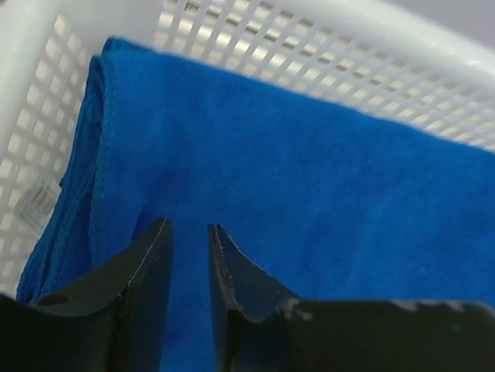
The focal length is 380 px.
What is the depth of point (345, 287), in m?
0.21
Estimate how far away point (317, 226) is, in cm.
21.1
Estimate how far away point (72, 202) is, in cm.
17.9
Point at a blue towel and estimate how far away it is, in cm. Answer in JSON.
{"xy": [350, 204], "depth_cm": 21.6}
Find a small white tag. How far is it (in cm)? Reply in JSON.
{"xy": [33, 211], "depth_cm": 17.0}
